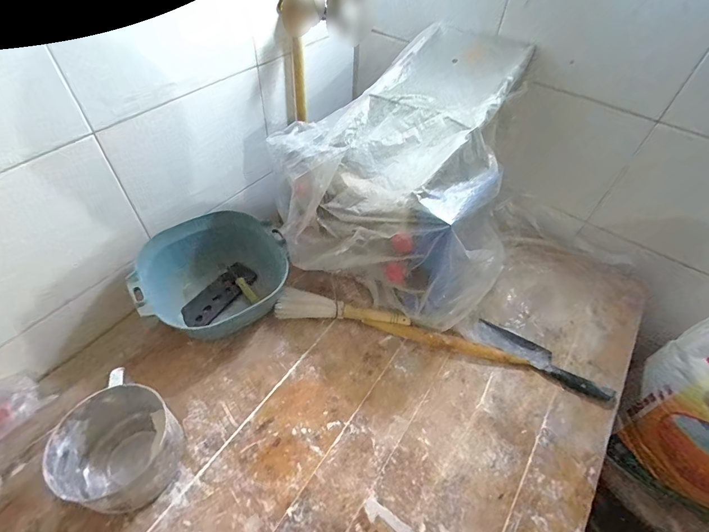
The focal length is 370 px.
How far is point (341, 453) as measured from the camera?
1.854ft

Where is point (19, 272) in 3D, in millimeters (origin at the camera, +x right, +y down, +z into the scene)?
(-542, 10, 605)

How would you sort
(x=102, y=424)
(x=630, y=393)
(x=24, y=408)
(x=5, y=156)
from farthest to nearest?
1. (x=630, y=393)
2. (x=24, y=408)
3. (x=102, y=424)
4. (x=5, y=156)

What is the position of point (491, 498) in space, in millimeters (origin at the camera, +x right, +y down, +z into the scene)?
(197, 333, 537)

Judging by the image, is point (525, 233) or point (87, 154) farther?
point (525, 233)

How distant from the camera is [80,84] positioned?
1.704 feet

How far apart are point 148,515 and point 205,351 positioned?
0.251 meters

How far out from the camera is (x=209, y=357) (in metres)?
0.668

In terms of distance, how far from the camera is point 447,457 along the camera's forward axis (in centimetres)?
56.9

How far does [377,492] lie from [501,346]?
330mm

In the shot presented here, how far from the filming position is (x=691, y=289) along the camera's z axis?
30.80 inches

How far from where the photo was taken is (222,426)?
0.584 metres

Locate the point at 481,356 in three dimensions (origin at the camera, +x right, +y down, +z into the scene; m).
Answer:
(0.229, 0.162, 0.673)

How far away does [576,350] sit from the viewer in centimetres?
69.4

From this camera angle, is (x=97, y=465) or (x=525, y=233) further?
(x=525, y=233)

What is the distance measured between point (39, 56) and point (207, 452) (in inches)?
22.71

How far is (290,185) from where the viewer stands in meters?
0.643

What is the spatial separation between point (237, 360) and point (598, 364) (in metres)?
0.647

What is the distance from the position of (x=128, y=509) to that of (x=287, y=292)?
1.246 feet

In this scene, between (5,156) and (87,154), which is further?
(87,154)

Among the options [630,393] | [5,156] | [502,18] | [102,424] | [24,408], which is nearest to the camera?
[5,156]

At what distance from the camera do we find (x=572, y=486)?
0.550 metres

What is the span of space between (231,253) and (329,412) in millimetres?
370
